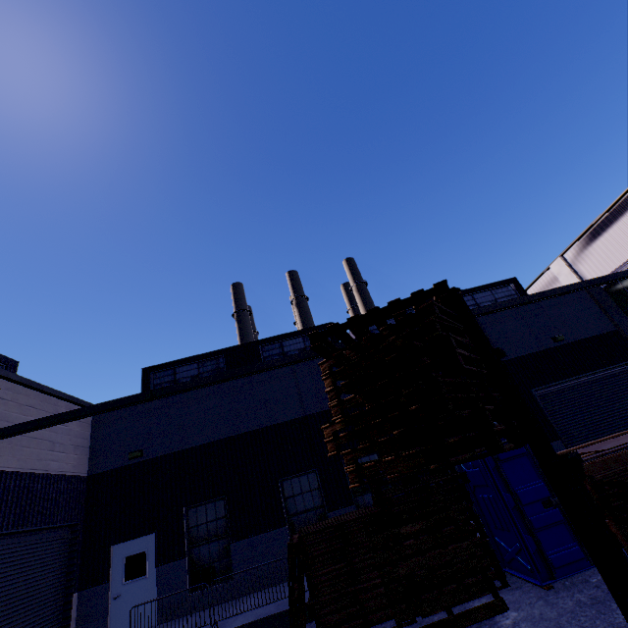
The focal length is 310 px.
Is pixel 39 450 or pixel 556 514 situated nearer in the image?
pixel 556 514

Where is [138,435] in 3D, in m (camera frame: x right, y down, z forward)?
(-7.06, 4.88, 12.65)

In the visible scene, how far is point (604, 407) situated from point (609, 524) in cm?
958

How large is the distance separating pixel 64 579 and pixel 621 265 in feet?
83.0

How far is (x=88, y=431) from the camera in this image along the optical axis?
12633 millimetres

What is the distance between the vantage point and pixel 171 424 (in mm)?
12836

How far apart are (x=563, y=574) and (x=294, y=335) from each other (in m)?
13.9

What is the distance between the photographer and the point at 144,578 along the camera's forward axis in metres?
10.5

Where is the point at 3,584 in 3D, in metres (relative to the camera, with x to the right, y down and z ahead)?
(-8.16, 7.10, 8.25)

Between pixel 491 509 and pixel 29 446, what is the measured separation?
13147 millimetres

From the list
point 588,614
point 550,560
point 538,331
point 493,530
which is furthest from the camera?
point 538,331

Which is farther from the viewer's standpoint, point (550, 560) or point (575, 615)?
point (550, 560)

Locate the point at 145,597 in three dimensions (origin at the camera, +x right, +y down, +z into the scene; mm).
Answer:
(-5502, 9255, 10266)

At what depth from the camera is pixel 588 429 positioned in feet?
41.8

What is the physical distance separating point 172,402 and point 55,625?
702 centimetres

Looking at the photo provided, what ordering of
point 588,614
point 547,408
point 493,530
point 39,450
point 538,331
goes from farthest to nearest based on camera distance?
point 538,331 > point 547,408 > point 39,450 > point 493,530 > point 588,614

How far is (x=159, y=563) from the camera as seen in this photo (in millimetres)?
10617

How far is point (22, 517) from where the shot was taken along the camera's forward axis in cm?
899

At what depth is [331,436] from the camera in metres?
4.51

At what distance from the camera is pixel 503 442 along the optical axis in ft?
23.3

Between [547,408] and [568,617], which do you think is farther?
[547,408]

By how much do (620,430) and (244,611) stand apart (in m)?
15.2

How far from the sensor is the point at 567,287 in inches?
334
